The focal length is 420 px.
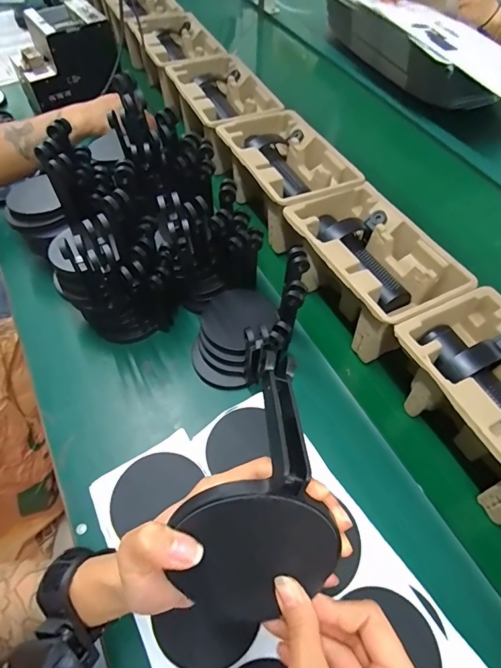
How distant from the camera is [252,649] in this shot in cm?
35.1

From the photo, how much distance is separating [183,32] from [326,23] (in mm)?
444

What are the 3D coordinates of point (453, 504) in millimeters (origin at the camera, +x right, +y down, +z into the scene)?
(239, 201, 494)

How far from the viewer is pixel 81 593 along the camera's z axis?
28.5 cm

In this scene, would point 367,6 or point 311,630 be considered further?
point 367,6

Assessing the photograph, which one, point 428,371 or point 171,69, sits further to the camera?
point 171,69

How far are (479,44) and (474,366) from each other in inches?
36.45

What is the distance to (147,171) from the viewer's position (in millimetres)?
566

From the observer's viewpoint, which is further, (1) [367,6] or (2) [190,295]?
(1) [367,6]

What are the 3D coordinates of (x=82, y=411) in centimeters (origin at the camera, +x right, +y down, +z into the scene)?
(-20.3, 9.3, 50.6)

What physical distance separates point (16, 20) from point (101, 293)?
993 mm

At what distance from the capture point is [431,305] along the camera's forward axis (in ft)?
1.565

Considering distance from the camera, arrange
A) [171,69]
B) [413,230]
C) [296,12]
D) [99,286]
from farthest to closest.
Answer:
[296,12], [171,69], [413,230], [99,286]

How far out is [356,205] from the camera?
0.613 metres

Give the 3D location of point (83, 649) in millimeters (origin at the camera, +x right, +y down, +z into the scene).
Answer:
(-113, 213, 283)

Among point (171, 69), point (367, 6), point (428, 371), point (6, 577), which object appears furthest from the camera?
point (367, 6)

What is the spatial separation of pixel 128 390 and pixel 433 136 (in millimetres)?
1081

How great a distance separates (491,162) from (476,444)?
888 millimetres

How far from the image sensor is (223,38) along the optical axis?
1.535 m

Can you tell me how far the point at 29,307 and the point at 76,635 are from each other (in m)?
0.450

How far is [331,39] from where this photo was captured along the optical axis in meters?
1.111

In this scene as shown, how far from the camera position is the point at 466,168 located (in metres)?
1.160

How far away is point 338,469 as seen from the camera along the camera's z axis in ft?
1.776
